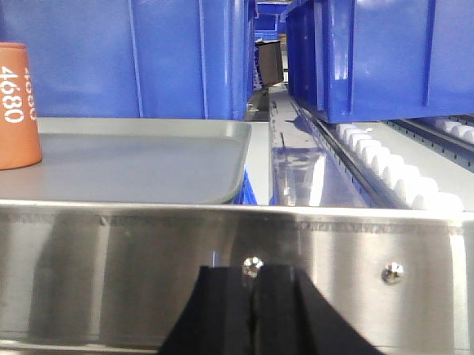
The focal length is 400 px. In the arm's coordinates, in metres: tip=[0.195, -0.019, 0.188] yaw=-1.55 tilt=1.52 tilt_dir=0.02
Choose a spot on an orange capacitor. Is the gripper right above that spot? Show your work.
Orange capacitor: pixel (9, 105)
Going straight down, the gripper lands at: (246, 283)
Offset right in the image ≈ -0.153 m
Offset up in the image ≈ 0.170 m
Image right, in the arm's axes = (cos(yaw), sin(yaw)) = (cos(-1.55), sin(-1.55)) = (0.021, -1.000)
Image up, in the arm's axes = (-sin(yaw), cos(yaw)) = (1.000, 0.021)
Move = offset right · image right + offset up · image up = -0.153 · (0.021, -1.000) + 0.170 · (1.000, 0.021) = (0.167, 0.157) m
Goal = tip + move = (0.195, -0.019) + (0.167, 0.157) = (0.362, 0.138) m
Length of the move = √(0.167² + 0.157²) = 0.229 m
Lined up (within 0.02 m)? 0.229 ≥ 0.02, so no
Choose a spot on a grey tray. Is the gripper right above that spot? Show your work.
Grey tray: pixel (148, 164)
Going straight down, the gripper lands at: (246, 283)
Offset right in the image ≈ -0.074 m
Offset up in the image ≈ 0.198 m
Image right, in the arm's axes = (cos(yaw), sin(yaw)) = (cos(-1.55), sin(-1.55)) = (0.021, -1.000)
Image up, in the arm's axes = (-sin(yaw), cos(yaw)) = (1.000, 0.021)
Move = offset right · image right + offset up · image up = -0.074 · (0.021, -1.000) + 0.198 · (1.000, 0.021) = (0.196, 0.078) m
Goal = tip + move = (0.195, -0.019) + (0.196, 0.078) = (0.391, 0.059) m
Length of the move = √(0.196² + 0.078²) = 0.211 m
Lined up (within 0.02 m)? 0.211 ≥ 0.02, so no
